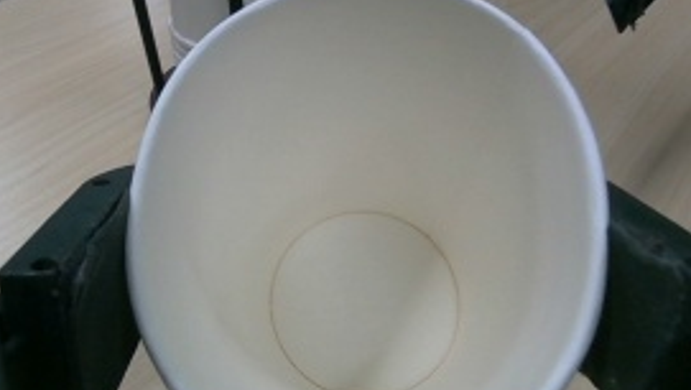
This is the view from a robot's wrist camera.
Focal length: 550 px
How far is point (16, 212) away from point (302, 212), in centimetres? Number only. 19.7
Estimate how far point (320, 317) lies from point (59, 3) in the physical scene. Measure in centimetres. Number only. 42.0
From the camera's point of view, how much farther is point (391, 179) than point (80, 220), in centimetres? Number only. 5.6
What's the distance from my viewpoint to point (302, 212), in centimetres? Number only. 13.4
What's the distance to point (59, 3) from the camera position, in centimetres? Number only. 42.8
